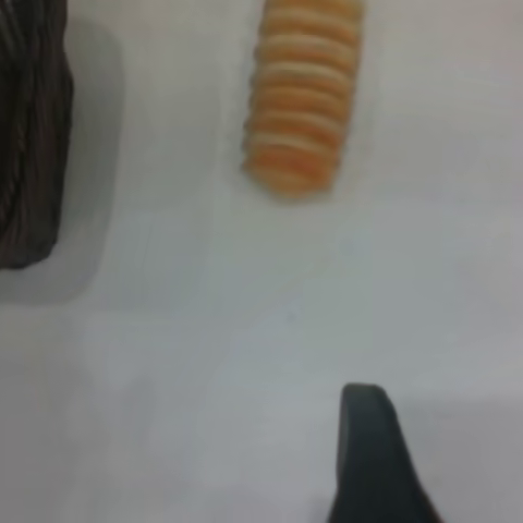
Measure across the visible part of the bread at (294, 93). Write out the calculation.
Physical size ≈ 5.9 cm
Endpoints: (253, 88), (351, 102)
Size in the image = √((351 − 253)² + (102 − 88)²) = 99 px
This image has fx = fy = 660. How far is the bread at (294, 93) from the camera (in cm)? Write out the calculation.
Distance from the camera = focal length × physical size / size in the image = 660 × 5.9 / 99 = 39.3 cm
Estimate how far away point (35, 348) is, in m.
0.414
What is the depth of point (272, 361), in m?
0.389
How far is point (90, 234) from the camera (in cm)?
42.6
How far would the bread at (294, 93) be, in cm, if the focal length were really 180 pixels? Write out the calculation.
Distance from the camera = focal length × physical size / size in the image = 180 × 5.9 / 99 = 10.7 cm
